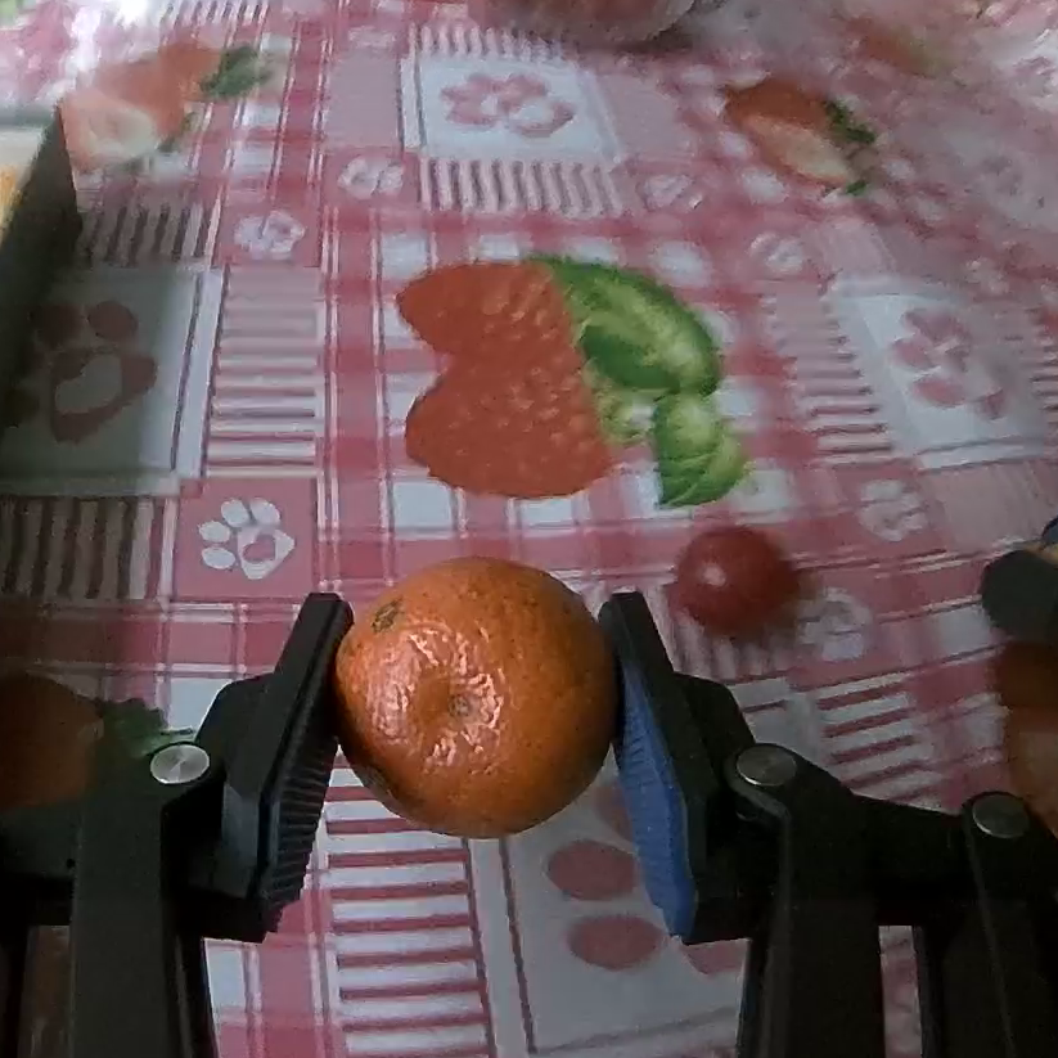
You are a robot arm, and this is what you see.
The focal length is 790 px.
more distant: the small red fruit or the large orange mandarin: the small red fruit
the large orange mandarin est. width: 3.6 cm
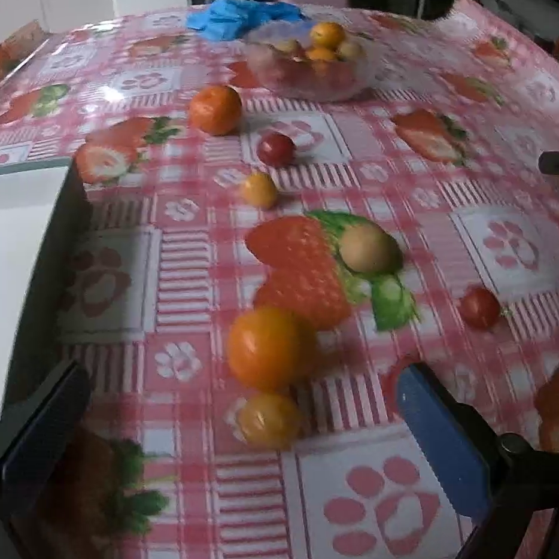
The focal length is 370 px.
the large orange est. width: 3.5 cm
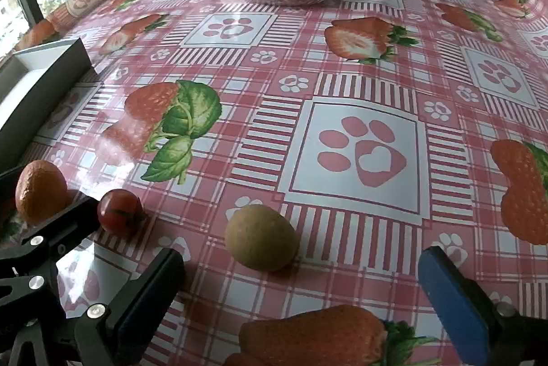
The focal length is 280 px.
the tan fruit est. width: 3.0 cm
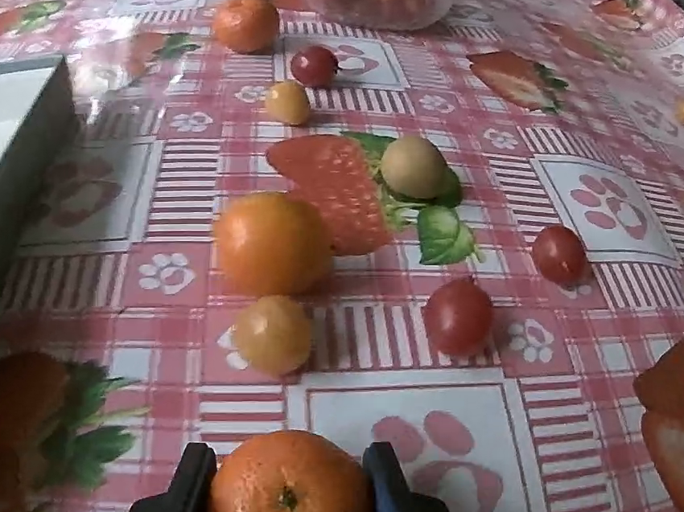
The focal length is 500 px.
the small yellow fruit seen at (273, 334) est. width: 2.3 cm
